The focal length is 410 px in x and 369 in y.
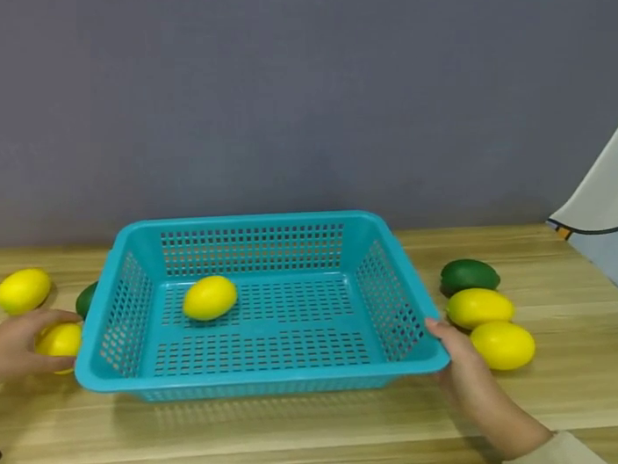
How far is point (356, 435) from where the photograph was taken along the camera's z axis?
42.3 cm

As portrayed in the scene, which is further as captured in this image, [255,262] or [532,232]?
[532,232]

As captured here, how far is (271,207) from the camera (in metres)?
2.067

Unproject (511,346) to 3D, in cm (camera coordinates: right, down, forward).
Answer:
(21.9, 14.0, 48.2)

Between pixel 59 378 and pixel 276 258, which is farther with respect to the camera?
pixel 276 258

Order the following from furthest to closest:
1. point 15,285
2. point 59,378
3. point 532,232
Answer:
point 532,232, point 15,285, point 59,378

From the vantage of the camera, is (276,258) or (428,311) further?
(276,258)

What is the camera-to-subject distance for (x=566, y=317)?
0.565 meters

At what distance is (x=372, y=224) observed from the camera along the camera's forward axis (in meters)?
0.554

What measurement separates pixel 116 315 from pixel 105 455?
150 mm

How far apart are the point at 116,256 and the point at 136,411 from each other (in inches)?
7.58

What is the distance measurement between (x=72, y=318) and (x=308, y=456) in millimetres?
296

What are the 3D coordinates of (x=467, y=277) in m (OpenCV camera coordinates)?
(0.205, 0.066, 0.570)

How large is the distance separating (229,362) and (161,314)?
11.9 centimetres

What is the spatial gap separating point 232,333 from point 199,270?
0.117 m

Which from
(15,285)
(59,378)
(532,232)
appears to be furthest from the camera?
(532,232)

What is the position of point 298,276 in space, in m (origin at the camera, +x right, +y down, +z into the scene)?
(-0.017, 0.072, 0.600)

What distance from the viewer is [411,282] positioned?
473 millimetres

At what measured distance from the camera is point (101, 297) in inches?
16.32

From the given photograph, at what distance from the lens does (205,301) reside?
49.5cm

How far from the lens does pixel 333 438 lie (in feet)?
1.370

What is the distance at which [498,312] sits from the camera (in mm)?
532

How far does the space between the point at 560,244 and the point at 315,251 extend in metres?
0.414
